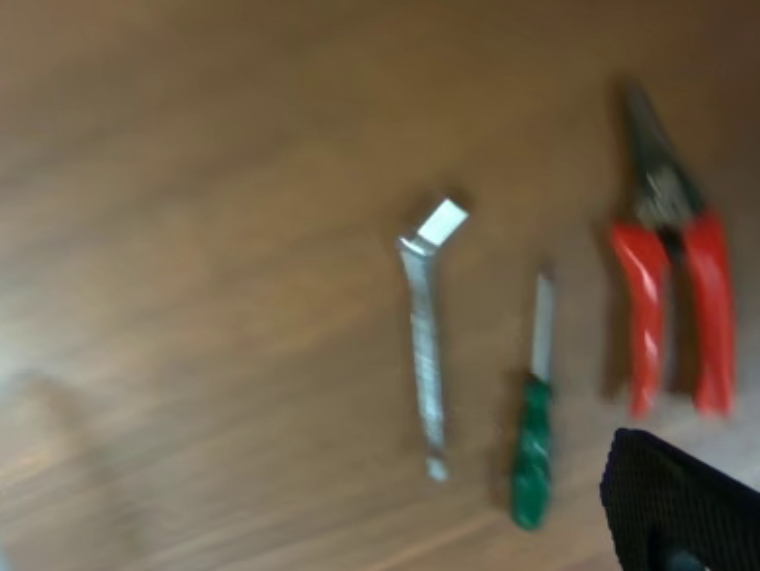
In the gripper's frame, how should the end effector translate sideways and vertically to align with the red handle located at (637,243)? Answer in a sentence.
The alignment correction needed for the red handle located at (637,243) in the end effector's frame is 0.169 metres right and 0.069 metres down.
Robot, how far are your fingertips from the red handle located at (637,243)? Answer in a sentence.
Distance from the claw tips to the red handle located at (637,243) is estimated at 0.279 metres.
